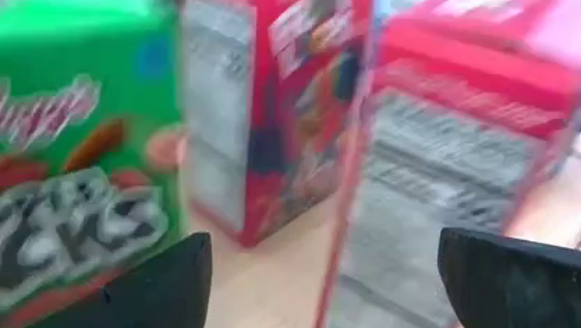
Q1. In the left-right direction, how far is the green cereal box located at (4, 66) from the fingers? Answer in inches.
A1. Best guess: 2 in to the left.

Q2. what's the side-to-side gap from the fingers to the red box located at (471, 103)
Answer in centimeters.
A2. Around 3 cm to the right.

